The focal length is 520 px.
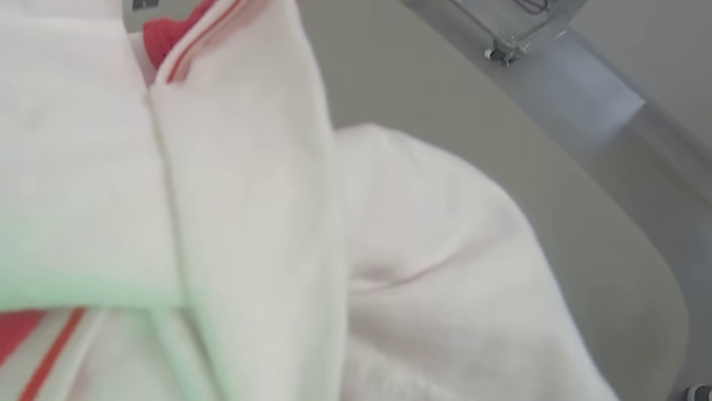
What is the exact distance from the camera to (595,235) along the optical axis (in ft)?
1.616

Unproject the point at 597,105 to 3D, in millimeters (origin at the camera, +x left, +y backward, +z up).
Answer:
(-587, -1438, 233)

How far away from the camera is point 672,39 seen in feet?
4.418

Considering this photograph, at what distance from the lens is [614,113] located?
1442 millimetres

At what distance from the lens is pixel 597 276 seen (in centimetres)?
46.2

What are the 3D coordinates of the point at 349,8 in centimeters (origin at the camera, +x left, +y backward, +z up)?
(0.8, -55.3, 19.8)

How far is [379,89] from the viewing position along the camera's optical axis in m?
0.474

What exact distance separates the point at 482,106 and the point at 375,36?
0.407ft

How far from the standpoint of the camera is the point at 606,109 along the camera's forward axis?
1437 mm

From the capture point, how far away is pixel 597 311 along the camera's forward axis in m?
0.438

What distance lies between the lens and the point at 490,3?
1527 millimetres

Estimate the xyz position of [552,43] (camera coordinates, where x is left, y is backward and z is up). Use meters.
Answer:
(-0.523, -1.562, 0.426)

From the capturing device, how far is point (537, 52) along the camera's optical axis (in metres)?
1.514
